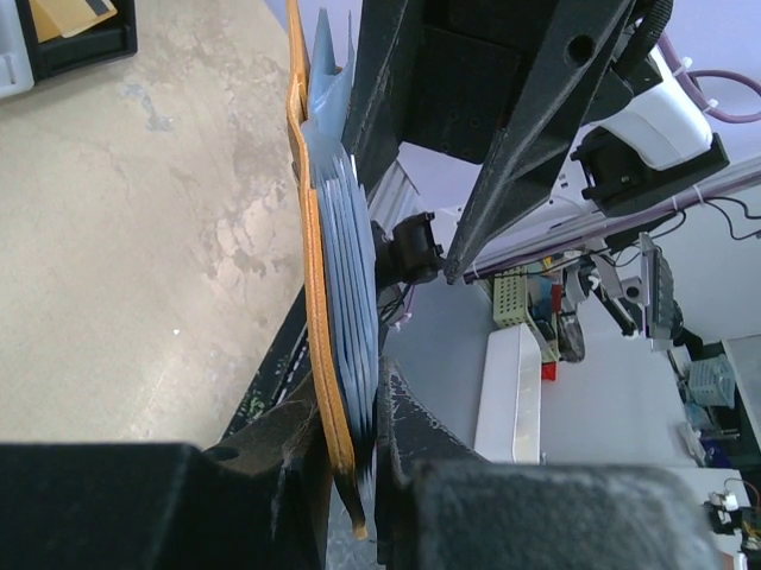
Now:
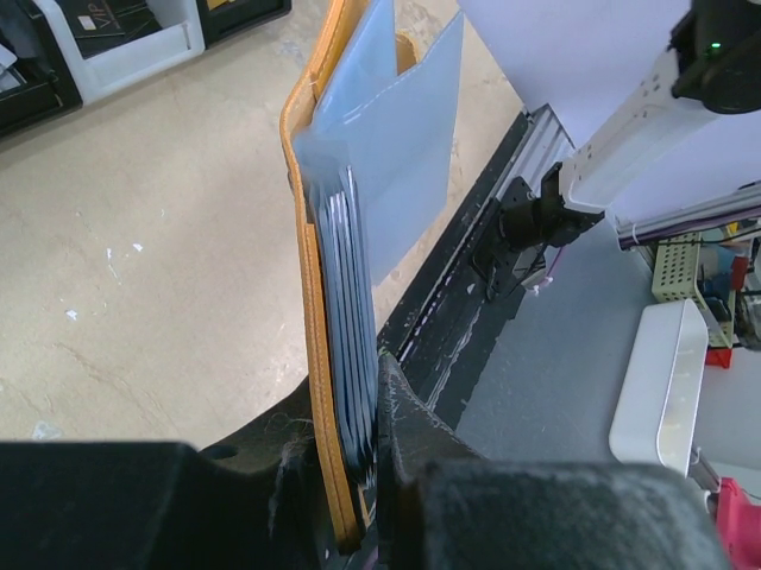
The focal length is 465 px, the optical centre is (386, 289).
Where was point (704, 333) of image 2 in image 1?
[538, 351]
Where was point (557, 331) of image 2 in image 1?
[419, 363]
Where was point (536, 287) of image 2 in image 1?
[398, 324]
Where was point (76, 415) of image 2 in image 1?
out of view
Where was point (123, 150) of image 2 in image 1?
out of view
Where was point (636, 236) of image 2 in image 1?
[477, 271]
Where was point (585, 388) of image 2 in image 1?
[449, 414]
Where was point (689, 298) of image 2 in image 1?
[523, 322]
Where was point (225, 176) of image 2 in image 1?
[64, 225]
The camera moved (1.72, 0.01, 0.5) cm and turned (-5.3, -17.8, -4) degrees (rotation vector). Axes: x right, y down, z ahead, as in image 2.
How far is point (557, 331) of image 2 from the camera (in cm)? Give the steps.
Same point in image 1: (419, 363)
Lens distortion: small
Without the rotation = (419, 363) rotated by (5.3, 17.8, 4) degrees = (567, 330)
Disparity in x = 567 - 557 = 10 px
Pixels from centre = 567 - 386 = 181 px
Depth = (focal length * move right - pixels from centre * move ahead) / disparity = (465 * 1.72 - 181 * 0.5) / 10 = (799.8 - 90.5) / 10 = 709.3 / 10 = 70.9 cm
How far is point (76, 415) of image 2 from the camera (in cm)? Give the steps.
Same point in image 1: out of view, so can't triangulate
Estimated depth: about 33.5 cm
